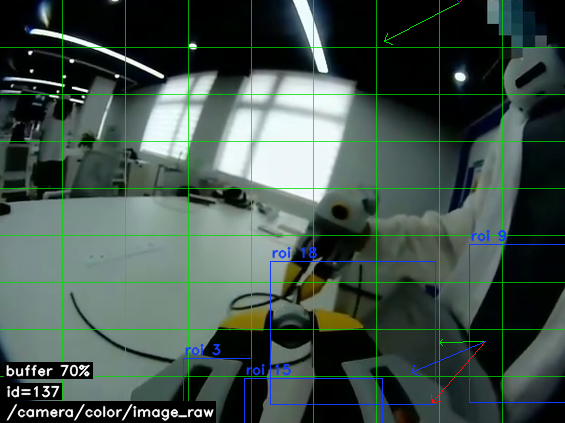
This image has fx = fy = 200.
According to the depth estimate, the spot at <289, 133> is 2.55 meters from the camera.
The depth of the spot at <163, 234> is 0.70 meters.
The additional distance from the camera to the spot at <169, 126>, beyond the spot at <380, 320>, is 2.83 meters.
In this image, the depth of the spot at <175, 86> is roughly 3.06 meters.
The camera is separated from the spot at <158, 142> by 3.23 meters.
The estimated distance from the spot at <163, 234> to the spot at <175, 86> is 3.89 meters.
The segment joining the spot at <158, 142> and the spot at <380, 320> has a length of 4.20 meters.
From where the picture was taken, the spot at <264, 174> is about 2.70 meters away.
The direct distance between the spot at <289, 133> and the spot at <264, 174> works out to 0.65 meters.
